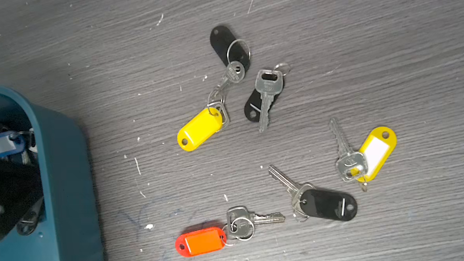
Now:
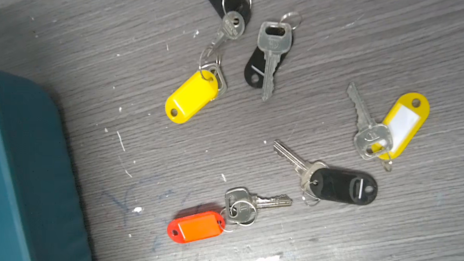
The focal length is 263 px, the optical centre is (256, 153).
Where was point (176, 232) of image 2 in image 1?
[182, 246]
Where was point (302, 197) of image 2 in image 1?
[293, 214]
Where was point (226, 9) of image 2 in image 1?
[230, 59]
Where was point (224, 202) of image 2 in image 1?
[226, 220]
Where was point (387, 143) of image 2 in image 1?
[363, 168]
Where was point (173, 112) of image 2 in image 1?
[184, 142]
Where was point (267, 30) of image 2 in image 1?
[263, 76]
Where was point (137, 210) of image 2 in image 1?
[149, 226]
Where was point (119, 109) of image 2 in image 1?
[138, 138]
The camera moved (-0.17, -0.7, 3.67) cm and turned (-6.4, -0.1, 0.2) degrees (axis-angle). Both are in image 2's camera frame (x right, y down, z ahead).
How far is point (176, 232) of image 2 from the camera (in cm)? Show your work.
Match in image 1: (182, 246)
Lens distortion: small, but non-square pixels can throw off triangulation
Estimated depth ≈ 22.3 cm
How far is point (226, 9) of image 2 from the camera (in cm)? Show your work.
Match in image 1: (230, 59)
Lens distortion: small, but non-square pixels can throw off triangulation
Estimated depth ≈ 19.9 cm
